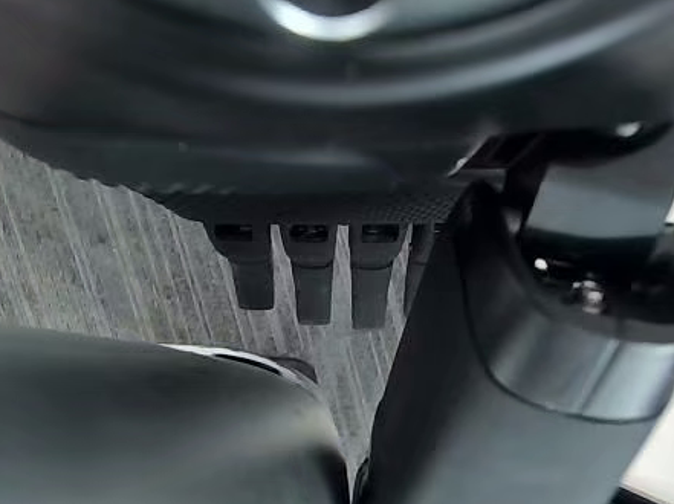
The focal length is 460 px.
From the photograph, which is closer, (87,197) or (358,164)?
(358,164)

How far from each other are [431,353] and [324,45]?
41 mm

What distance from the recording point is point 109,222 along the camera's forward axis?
1.831 ft

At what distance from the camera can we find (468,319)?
5.8cm

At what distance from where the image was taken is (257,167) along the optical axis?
0.216ft

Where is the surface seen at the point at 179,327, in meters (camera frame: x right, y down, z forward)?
(-0.189, 0.093, 0.562)

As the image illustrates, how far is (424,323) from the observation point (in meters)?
0.068

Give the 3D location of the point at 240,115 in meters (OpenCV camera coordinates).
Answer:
(-0.011, -0.015, 0.056)

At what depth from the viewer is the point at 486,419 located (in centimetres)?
5.8

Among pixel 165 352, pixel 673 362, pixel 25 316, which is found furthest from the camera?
pixel 25 316

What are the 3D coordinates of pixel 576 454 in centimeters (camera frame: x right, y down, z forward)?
(3.1, 2.6, 5.7)

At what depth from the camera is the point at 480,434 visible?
0.194 ft

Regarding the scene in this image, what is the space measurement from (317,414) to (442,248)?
0.155 feet

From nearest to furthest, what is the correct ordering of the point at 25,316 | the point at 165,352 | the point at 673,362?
the point at 673,362 → the point at 165,352 → the point at 25,316

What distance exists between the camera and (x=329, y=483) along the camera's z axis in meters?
0.083

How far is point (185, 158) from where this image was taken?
6.5 centimetres

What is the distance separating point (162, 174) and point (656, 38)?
0.204 ft

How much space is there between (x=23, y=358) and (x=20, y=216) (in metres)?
0.584

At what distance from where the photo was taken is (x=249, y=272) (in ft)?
0.499

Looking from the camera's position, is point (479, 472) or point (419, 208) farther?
point (419, 208)

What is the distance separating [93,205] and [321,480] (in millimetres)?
558

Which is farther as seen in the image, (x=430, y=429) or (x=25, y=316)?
(x=25, y=316)

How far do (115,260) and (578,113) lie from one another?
22.70 inches
